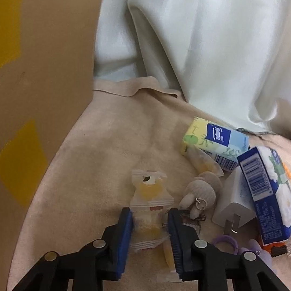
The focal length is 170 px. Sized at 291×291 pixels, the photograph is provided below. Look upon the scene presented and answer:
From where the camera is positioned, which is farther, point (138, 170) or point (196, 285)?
point (138, 170)

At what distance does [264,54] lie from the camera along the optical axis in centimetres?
20.0

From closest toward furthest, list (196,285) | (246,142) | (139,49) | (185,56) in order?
(196,285) < (246,142) < (185,56) < (139,49)

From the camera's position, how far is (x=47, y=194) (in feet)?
0.396

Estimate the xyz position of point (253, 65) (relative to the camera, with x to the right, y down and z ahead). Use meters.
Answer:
(0.182, -0.147, 0.219)

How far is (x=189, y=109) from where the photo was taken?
245mm

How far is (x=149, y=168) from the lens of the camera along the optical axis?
15.7 centimetres

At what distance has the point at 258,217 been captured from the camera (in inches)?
3.50

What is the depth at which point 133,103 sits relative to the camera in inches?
9.56

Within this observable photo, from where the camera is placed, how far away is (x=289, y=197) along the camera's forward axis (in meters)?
0.089

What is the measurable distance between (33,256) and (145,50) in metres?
0.283

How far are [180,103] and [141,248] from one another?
0.211 m

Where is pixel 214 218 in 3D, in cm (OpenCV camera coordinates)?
(6.0, 6.2, 12.4)

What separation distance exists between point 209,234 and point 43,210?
141mm

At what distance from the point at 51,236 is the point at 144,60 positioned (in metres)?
0.264

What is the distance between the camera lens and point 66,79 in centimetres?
13.7

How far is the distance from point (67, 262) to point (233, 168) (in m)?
0.169

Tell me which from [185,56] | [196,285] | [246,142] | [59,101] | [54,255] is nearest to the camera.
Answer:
[54,255]

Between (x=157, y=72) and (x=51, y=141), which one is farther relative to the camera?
(x=157, y=72)

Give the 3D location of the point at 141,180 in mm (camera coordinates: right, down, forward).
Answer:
(-3, 29, 136)

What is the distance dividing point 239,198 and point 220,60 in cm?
21.4

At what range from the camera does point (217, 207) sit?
0.425 feet

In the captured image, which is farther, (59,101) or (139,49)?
(139,49)
